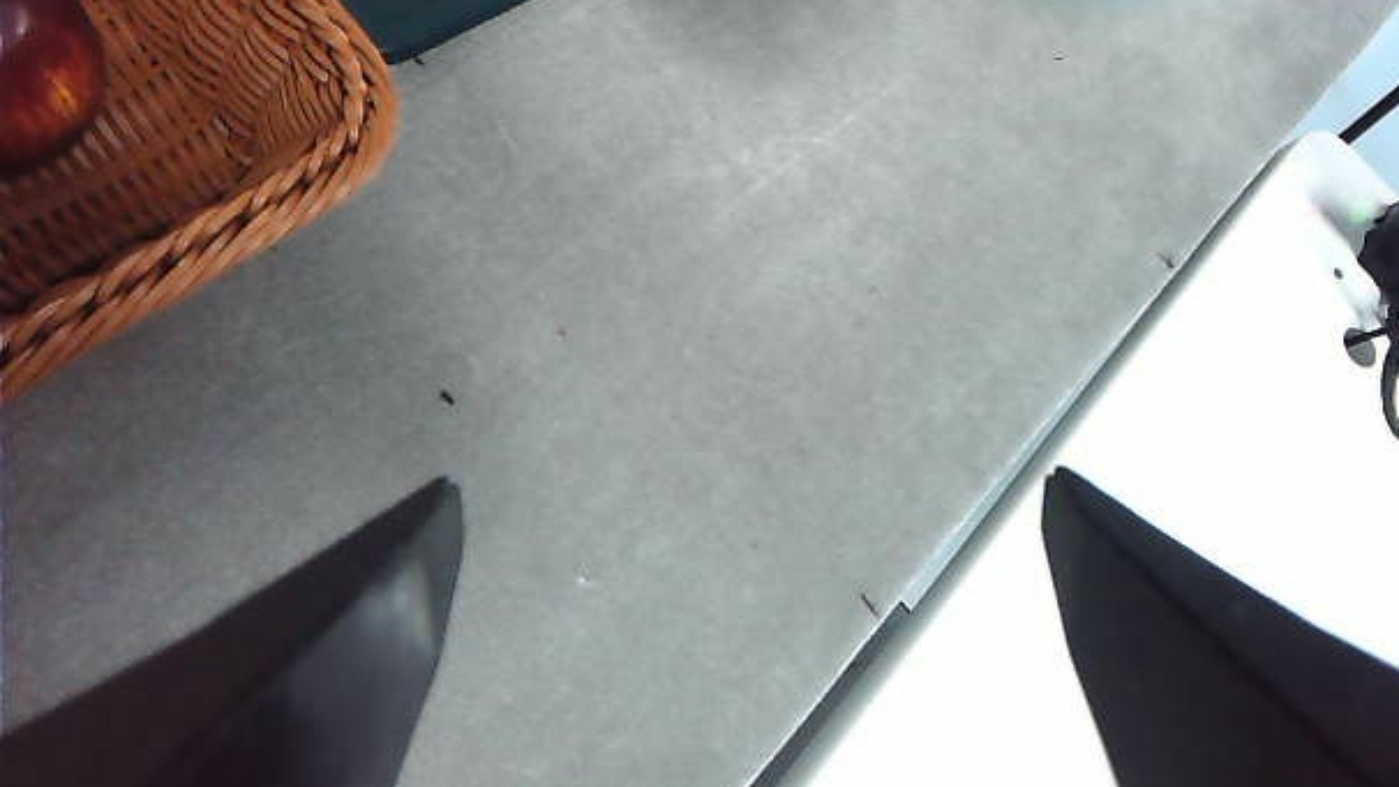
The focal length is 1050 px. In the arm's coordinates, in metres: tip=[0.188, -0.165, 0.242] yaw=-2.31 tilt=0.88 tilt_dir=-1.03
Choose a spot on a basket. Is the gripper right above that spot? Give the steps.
Basket: pixel (208, 88)
Where the gripper would land: (520, 676)
Gap right in the picture ≈ -0.115 m
Gap up in the picture ≈ 0.165 m
Picture right, in the arm's axes = (cos(yaw), sin(yaw)) = (cos(-2.31), sin(-2.31)) = (-0.674, -0.739)
Picture up, in the arm's axes = (-sin(yaw), cos(yaw)) = (0.739, -0.674)
Move = gap right × picture right + gap up × picture up = -0.115 × (-0.674, -0.739) + 0.165 × (0.739, -0.674) = (0.199, -0.026) m
Goal = tip + move = (0.188, -0.165) + (0.199, -0.026) = (0.387, -0.191) m
Distance to move = √(0.199² + (-0.026)²) = 0.201 m
Lined up (within 0.02 m)? 0.201 ≥ 0.02, so no
